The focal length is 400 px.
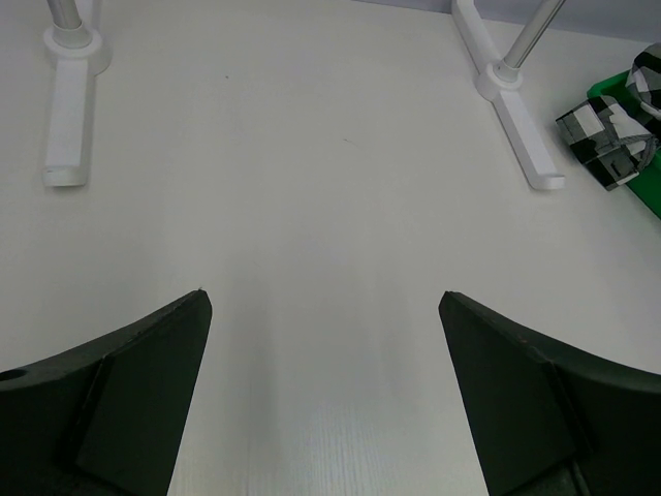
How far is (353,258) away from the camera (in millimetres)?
402

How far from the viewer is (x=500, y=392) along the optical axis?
101 mm

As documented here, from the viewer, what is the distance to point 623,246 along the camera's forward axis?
1.589 feet

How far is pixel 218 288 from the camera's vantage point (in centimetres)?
36.1

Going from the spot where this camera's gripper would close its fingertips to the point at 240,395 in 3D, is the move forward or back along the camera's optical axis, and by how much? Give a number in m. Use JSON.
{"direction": "forward", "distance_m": 0.175}

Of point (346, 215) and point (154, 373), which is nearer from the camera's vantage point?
point (154, 373)

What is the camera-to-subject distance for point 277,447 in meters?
0.31

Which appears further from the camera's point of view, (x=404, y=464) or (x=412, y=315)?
(x=412, y=315)

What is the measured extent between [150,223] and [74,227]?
0.210 ft

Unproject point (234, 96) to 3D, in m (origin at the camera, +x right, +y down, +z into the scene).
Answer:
(-0.113, -0.181, 0.468)

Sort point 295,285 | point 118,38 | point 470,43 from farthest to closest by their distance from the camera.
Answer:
point 470,43 → point 118,38 → point 295,285

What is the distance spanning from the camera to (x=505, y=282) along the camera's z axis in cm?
42.6

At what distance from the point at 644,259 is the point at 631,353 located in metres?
0.13

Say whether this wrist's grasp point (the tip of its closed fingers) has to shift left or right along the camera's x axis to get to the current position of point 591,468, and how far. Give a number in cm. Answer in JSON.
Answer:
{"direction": "right", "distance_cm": 4.7}

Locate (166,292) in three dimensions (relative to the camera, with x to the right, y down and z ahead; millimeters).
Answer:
(-144, 36, 350)

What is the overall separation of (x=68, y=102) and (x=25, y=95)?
0.04m

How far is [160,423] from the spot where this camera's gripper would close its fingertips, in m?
0.07

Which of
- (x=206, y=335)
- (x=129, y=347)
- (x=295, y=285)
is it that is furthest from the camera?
(x=295, y=285)

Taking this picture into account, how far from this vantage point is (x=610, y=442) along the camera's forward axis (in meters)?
0.06

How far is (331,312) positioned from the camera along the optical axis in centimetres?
37.2

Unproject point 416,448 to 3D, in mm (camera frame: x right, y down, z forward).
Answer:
(71, 164, 333)

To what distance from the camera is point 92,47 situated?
427 mm

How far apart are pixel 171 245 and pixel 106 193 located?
84mm

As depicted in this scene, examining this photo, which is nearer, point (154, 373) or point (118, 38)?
point (154, 373)

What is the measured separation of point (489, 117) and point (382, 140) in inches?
6.65

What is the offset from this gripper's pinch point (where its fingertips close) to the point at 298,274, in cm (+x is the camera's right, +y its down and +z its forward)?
(-2.9, 0.2, 23.3)

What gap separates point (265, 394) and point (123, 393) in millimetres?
256
